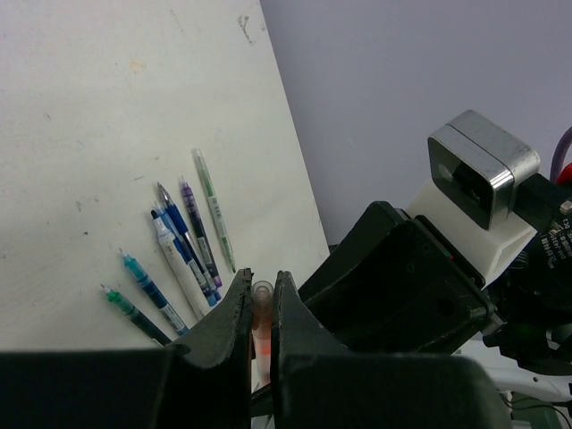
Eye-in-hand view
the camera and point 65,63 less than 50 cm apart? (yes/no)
Yes.

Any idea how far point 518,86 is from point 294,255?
Straight line: 45.3 cm.

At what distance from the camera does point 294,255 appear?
Close to 56.7 cm.

